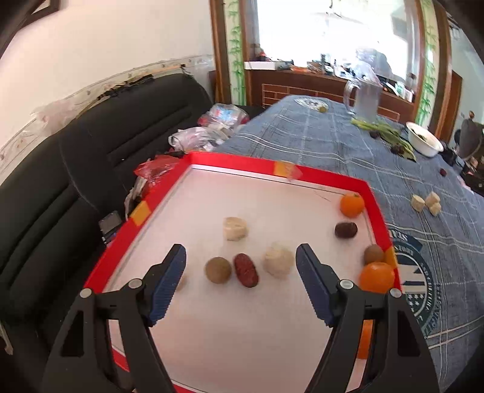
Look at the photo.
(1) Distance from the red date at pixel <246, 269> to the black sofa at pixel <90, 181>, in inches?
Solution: around 30 inches
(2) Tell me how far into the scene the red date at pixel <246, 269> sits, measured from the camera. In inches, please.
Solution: around 6 inches
